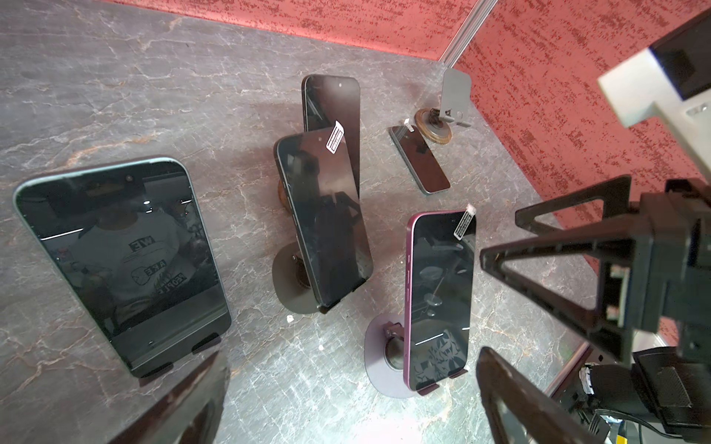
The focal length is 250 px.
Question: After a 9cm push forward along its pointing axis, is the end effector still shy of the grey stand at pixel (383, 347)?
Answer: yes

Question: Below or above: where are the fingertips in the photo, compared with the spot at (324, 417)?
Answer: above

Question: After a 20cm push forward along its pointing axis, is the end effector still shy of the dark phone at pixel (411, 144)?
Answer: yes

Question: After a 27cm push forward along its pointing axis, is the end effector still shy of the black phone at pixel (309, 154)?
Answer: no

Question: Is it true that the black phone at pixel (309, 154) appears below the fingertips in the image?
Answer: no

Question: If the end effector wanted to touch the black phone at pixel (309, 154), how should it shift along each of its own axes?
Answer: left 0.03m / up 0.04m / forward 0.15m

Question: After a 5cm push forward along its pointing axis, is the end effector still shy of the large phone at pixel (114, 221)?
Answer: yes

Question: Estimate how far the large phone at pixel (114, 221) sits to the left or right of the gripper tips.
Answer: left 0.13m

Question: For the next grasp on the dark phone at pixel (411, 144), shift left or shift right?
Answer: right

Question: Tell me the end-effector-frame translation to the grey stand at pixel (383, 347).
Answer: right 0.04m / down 0.17m / forward 0.14m

